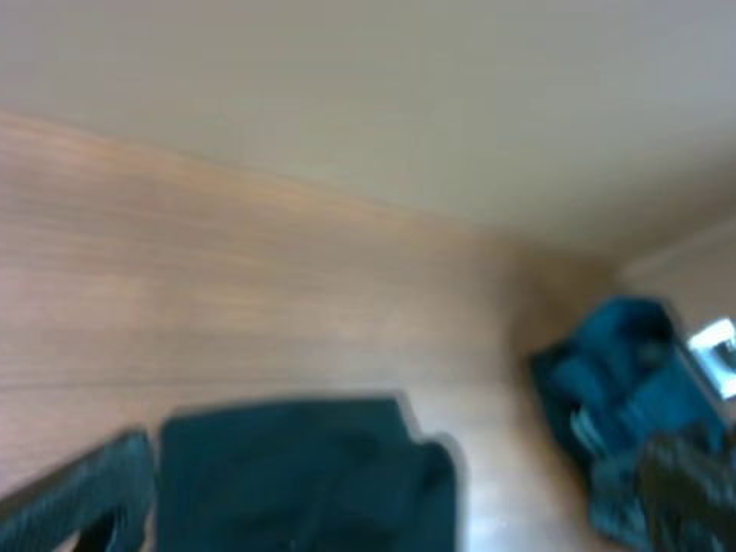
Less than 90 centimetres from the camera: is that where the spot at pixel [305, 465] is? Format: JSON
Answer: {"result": true}
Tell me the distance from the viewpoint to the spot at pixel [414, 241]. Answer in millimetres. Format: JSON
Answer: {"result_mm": 634}
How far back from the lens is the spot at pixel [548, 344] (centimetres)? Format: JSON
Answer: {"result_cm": 68.5}
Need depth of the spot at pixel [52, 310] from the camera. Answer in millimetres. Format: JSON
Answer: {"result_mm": 366}
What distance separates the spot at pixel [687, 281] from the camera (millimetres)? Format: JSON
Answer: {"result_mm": 861}
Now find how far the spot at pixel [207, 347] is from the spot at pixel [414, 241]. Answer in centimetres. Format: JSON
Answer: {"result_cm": 30.9}
